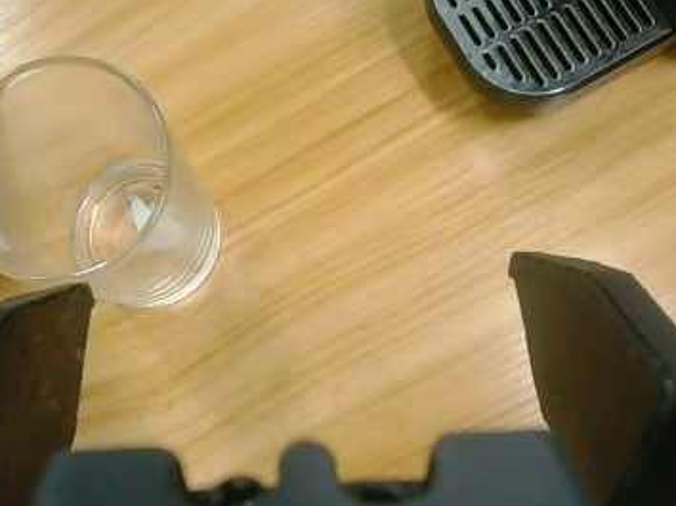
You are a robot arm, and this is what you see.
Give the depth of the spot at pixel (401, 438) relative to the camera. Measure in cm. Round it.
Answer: 23 cm from the camera.
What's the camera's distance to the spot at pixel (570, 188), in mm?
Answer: It's roughly 253 mm from the lens.
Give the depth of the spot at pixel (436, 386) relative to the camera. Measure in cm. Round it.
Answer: 24 cm.
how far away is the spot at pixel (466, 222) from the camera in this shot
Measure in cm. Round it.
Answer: Its depth is about 25 cm.
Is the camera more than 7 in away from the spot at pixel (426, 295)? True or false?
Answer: True
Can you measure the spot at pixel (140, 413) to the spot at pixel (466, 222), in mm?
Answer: It's about 164 mm.
